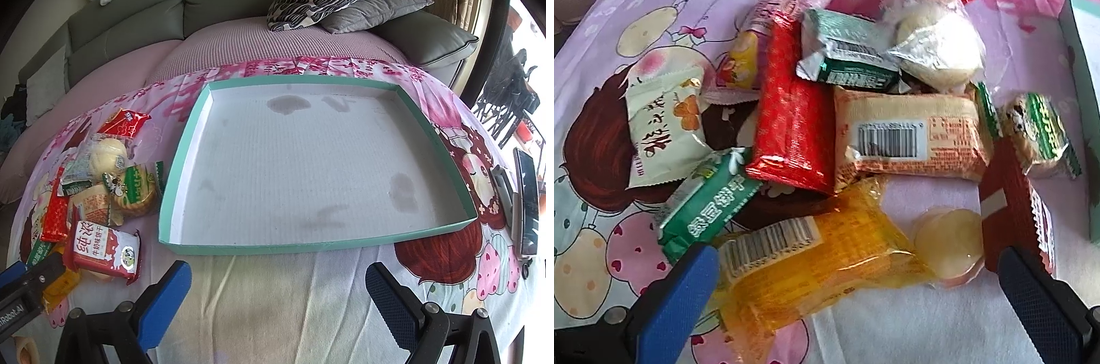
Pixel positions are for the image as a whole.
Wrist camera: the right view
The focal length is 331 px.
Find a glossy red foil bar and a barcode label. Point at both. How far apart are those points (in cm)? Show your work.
Glossy red foil bar: at (790, 114), depth ≈ 18.1 cm
Barcode label: at (911, 131), depth ≈ 17.5 cm
Difference across the image ≈ 6.7 cm
Depth difference = 18.1 - 17.5 = 0.6 cm
Straight-line distance = √(difference across the image² + depth difference²) = √(6.7² + 0.6²) = 6.7 cm
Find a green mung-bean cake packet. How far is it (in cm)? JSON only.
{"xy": [707, 200], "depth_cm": 15.1}
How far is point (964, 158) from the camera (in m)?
0.177
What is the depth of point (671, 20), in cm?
25.2
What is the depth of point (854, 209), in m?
0.148
